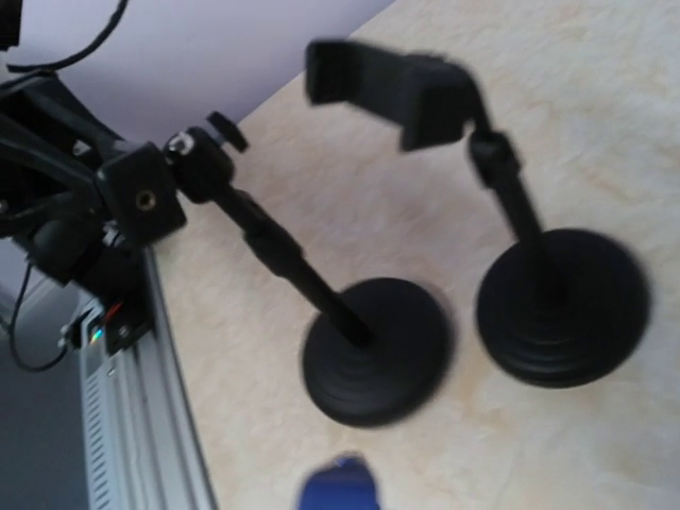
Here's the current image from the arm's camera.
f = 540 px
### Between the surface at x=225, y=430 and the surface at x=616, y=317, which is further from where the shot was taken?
the surface at x=225, y=430

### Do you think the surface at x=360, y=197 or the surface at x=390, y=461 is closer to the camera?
the surface at x=390, y=461

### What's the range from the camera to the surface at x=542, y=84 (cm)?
47 centimeters

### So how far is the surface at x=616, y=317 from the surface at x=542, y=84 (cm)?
27 centimeters

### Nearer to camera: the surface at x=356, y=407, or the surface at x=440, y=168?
the surface at x=356, y=407

